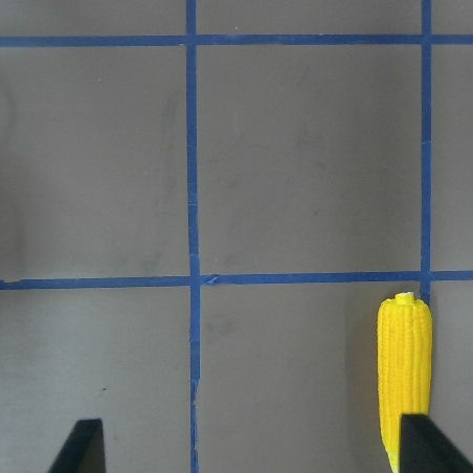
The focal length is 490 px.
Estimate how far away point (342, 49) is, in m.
0.481
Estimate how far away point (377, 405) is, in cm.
50.3
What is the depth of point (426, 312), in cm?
46.1
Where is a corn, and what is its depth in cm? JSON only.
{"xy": [404, 316], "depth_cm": 45.5}
